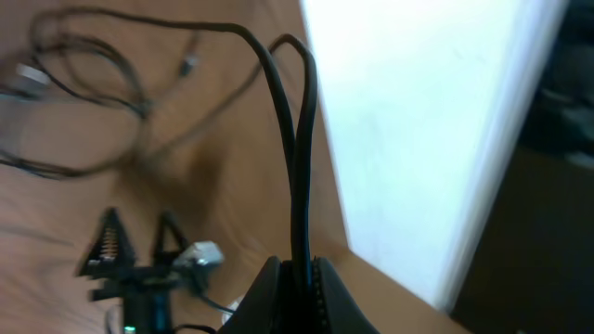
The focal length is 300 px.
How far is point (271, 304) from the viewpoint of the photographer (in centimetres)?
6.4

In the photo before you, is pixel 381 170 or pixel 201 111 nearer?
pixel 201 111

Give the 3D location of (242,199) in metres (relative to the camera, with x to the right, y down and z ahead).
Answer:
(-0.120, 0.069, 0.644)

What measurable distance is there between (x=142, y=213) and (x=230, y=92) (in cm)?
25.0

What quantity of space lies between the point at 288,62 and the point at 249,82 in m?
0.094

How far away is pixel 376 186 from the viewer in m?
0.787

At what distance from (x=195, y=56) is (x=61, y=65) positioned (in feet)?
0.545

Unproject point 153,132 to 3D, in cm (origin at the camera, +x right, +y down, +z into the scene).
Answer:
(-21.9, -5.3, 45.3)

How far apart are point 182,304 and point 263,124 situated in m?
0.419

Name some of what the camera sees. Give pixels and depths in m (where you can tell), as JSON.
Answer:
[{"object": "white wall", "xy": [419, 121], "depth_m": 0.554}, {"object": "folded black cable", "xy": [296, 139]}]

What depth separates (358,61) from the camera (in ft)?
1.811

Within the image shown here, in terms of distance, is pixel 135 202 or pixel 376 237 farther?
pixel 376 237

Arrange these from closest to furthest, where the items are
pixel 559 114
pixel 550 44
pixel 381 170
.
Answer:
pixel 550 44 < pixel 559 114 < pixel 381 170

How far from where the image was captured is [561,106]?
433 millimetres

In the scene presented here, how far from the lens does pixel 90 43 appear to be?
35.6cm

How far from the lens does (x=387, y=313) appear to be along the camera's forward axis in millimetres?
1026

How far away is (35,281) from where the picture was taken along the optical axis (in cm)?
41.9

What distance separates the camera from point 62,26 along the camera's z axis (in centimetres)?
33.2
